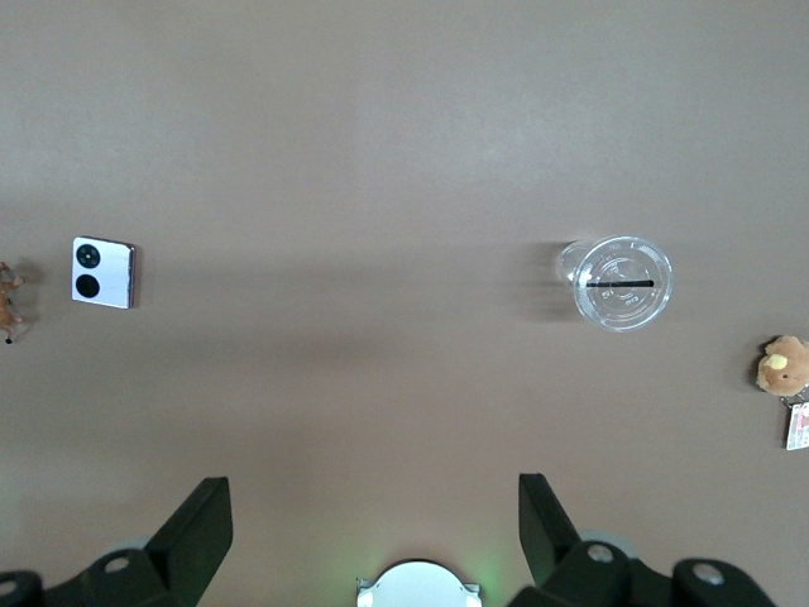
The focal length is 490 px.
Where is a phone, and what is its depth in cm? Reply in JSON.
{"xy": [103, 272], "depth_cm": 63.0}
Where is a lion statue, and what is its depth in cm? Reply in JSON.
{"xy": [4, 314], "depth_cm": 64.2}
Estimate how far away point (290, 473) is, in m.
0.707
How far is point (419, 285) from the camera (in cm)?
63.8
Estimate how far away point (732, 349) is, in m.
0.642
